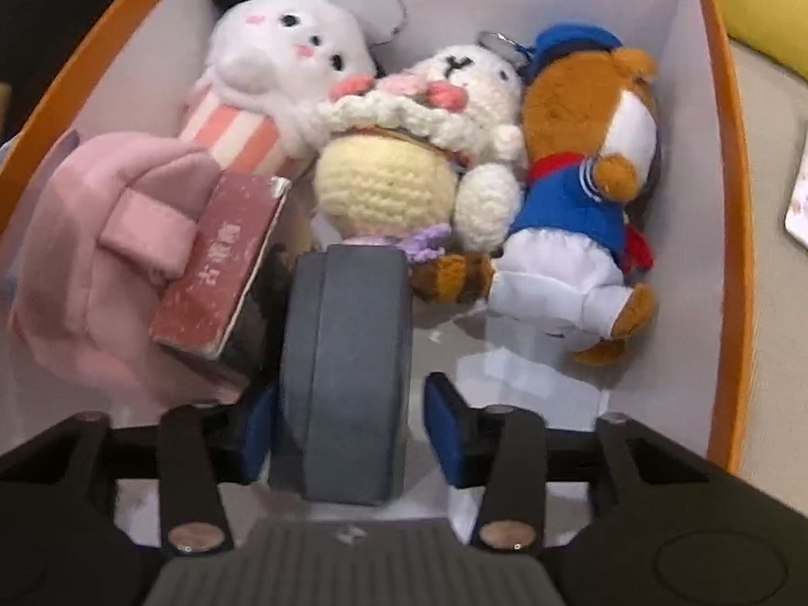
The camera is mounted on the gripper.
Quick one: in the image, is the pink pouch down or up from the grey case at (x=341, y=346)?
Answer:
up
The white plush stays put while the grey case at (x=341, y=346) is moved to it. Is that move closer to the camera or farther from the camera?
Answer:
farther
Horizontally in the image, is the red booklet on the left or the right of the sailor bear?
Answer:
left
